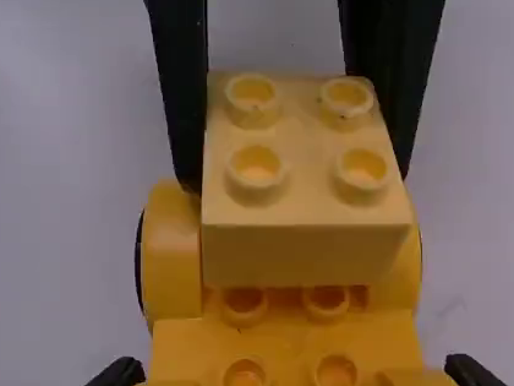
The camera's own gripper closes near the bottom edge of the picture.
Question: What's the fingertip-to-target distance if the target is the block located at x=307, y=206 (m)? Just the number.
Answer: 0.041

